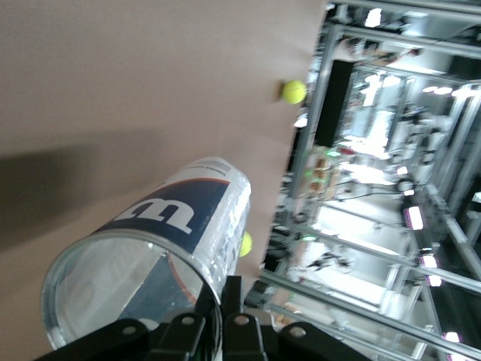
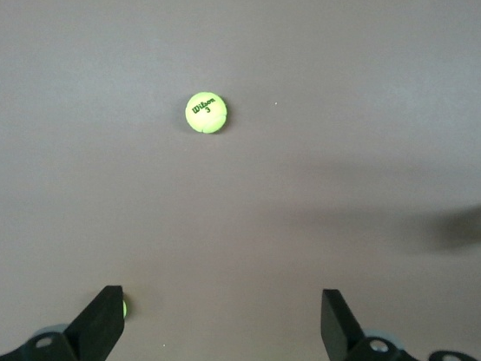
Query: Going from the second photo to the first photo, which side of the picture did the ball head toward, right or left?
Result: right
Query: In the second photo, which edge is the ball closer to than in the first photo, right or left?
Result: left
